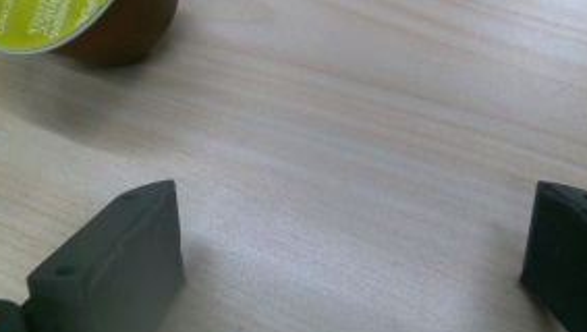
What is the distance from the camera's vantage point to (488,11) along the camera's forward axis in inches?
5.52

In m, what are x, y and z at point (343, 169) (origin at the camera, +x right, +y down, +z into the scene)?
(0.013, 0.001, 0.116)

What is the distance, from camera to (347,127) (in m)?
0.122

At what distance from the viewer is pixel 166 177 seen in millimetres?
118

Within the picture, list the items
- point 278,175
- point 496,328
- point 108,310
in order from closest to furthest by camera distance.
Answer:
point 108,310 → point 496,328 → point 278,175

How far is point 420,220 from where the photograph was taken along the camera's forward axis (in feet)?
0.357

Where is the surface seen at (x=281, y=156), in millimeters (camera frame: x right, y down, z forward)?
(-3, -2, 119)

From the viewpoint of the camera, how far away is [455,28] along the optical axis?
0.451 ft

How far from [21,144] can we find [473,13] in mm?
137

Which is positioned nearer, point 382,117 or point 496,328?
point 496,328

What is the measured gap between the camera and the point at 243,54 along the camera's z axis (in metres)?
0.136

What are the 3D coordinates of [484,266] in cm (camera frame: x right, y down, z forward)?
(4.5, 2.3, 10.2)

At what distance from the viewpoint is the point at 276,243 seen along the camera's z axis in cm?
10.8

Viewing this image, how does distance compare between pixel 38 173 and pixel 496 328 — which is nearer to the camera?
pixel 496 328

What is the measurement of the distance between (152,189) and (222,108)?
4.5 centimetres

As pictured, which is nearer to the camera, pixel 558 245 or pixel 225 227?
pixel 558 245

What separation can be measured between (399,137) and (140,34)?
0.071m

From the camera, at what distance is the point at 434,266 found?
103mm

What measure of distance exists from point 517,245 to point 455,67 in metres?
0.055

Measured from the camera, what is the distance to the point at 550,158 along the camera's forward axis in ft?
0.376

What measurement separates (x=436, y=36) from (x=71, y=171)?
11.0cm

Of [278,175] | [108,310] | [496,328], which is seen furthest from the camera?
[278,175]

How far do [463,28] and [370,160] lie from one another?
0.184 feet
